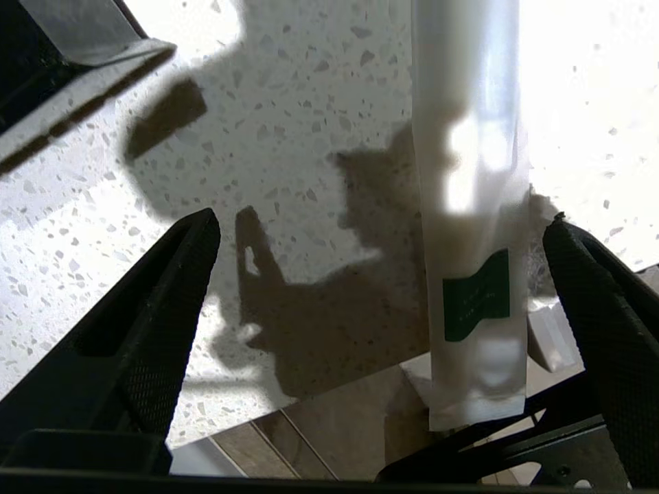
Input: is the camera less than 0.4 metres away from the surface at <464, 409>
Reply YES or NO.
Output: YES
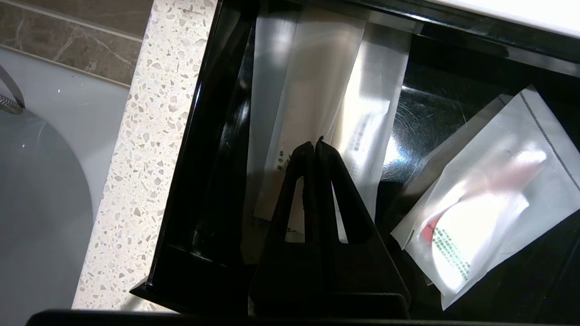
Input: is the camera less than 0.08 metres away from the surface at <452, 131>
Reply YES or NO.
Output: NO
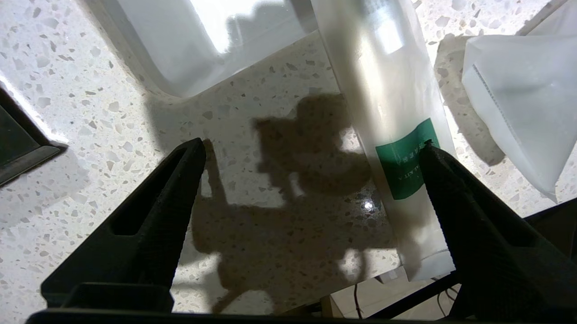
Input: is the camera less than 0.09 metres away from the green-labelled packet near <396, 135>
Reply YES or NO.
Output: NO
